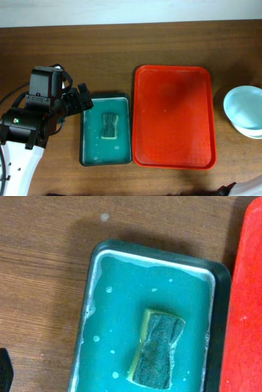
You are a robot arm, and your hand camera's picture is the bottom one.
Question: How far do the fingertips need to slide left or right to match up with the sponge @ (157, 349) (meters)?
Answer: right: 0.022 m

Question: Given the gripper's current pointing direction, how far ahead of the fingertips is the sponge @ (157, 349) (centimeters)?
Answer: ~18.1 cm

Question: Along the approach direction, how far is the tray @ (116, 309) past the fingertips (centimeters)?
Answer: ~21.0 cm

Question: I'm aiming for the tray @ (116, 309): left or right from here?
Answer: left

